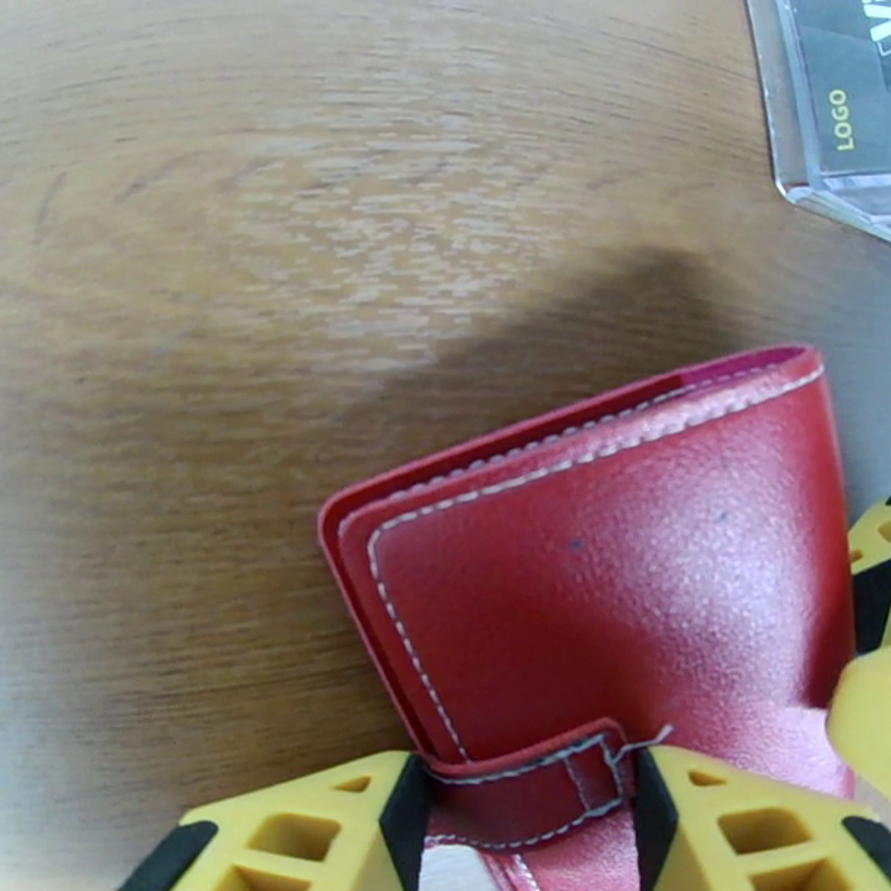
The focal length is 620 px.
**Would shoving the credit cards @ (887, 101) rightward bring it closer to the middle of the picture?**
no

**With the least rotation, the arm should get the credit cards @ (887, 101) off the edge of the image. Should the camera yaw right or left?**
left

